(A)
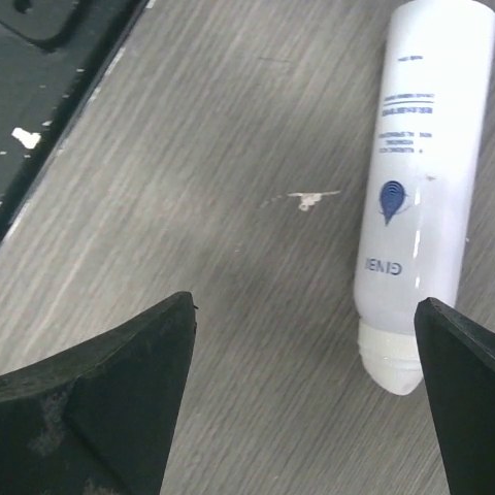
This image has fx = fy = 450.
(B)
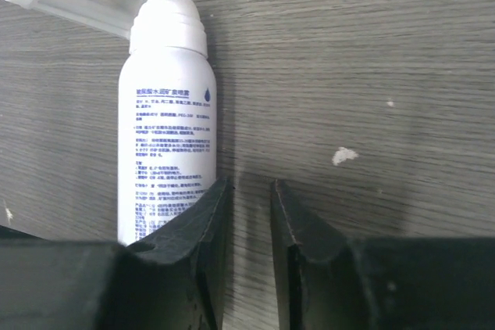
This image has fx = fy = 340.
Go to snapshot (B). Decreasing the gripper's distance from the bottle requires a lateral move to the left.
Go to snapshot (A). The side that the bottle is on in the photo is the right.
